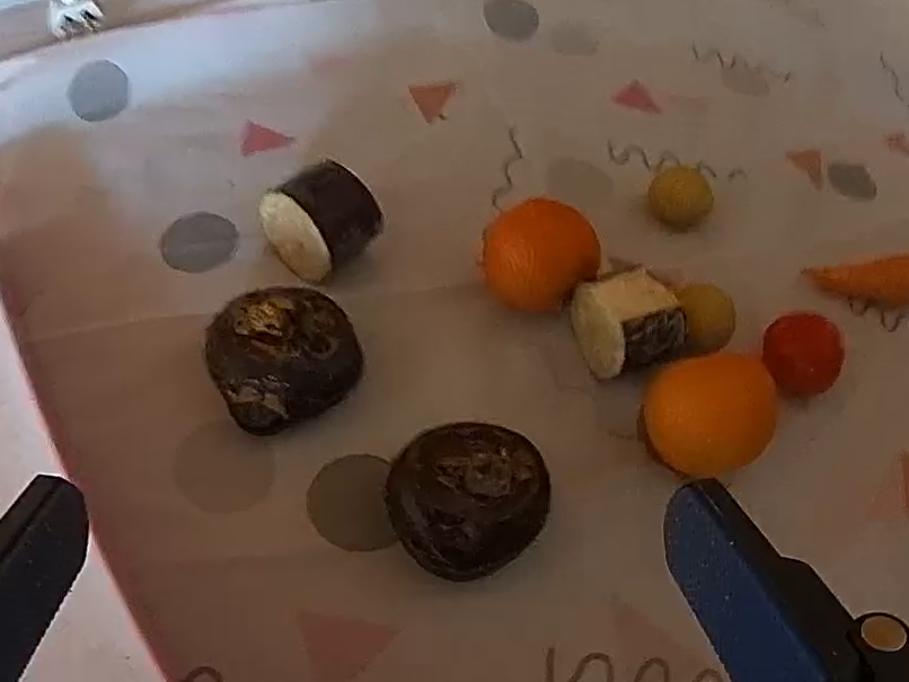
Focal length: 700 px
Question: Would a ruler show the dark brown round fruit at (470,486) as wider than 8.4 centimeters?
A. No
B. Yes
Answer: A

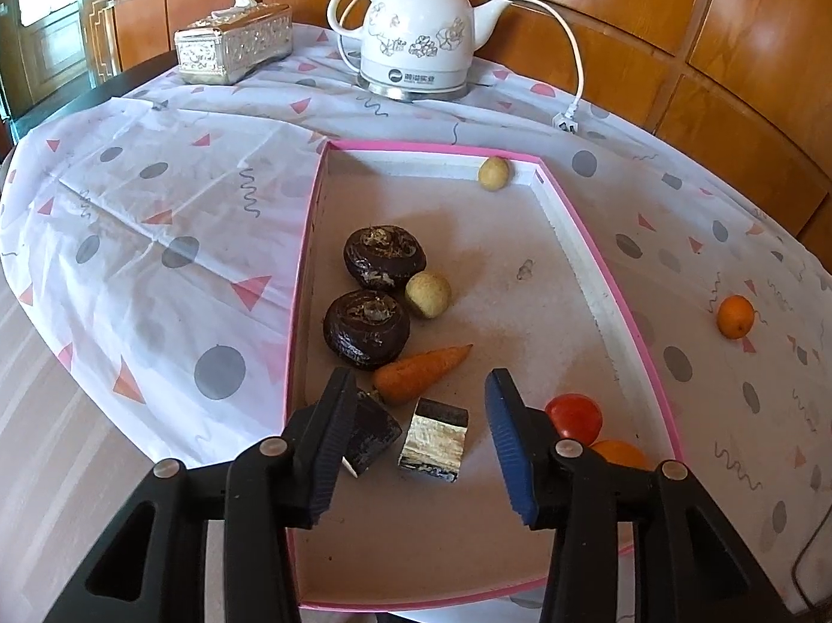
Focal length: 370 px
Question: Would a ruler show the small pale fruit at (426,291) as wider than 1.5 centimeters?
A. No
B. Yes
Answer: B

